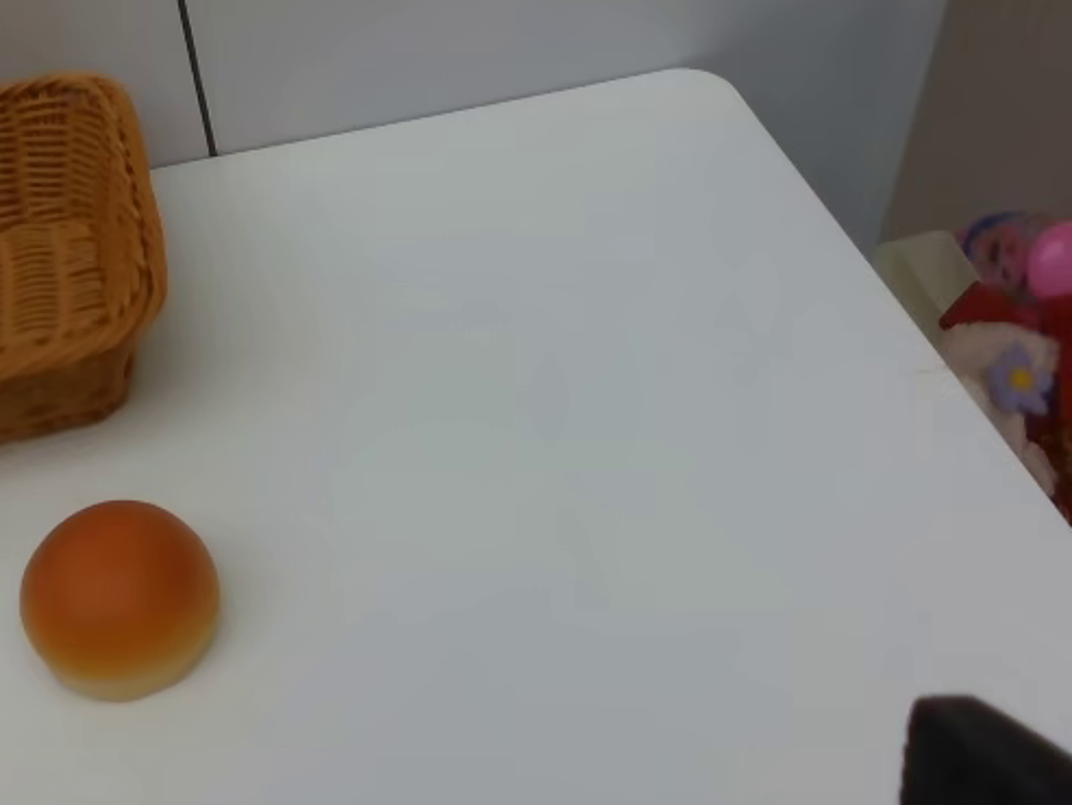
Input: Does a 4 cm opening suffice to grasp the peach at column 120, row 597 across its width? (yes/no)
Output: no
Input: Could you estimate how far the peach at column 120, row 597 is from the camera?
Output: about 43.7 cm
